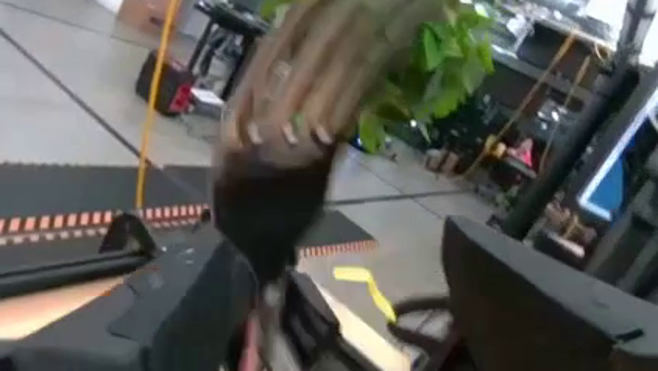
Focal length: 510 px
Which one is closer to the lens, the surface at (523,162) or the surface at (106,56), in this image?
the surface at (106,56)
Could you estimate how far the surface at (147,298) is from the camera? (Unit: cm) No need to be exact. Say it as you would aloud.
seven centimetres
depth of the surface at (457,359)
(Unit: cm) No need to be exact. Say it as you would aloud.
eighteen centimetres
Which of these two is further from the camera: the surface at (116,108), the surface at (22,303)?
the surface at (116,108)
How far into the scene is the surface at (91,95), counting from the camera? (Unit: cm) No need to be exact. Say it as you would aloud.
three hundred sixty-eight centimetres
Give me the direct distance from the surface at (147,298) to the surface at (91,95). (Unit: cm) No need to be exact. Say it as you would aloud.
four hundred nine centimetres
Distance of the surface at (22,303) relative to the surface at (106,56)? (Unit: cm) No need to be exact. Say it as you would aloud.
five hundred six centimetres
